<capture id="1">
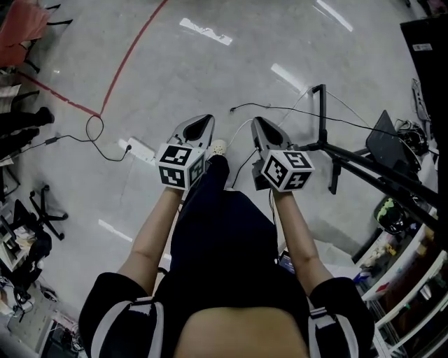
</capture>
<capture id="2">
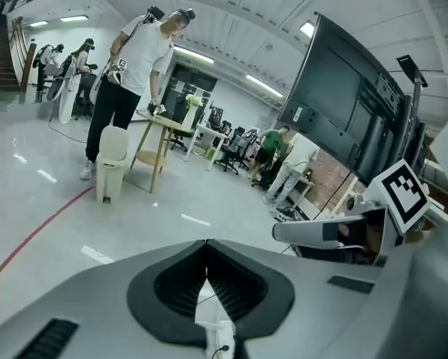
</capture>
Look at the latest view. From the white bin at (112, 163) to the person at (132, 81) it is 70.8 cm.
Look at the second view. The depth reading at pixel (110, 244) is 62.9 cm.
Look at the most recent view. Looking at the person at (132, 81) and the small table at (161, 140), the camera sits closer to the person.
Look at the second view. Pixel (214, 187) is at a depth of 212.3 cm.
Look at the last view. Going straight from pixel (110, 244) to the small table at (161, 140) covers 95.3 cm.
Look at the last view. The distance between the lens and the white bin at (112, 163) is 71.2 cm.
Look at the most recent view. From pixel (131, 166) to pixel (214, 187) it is 122.4 cm.
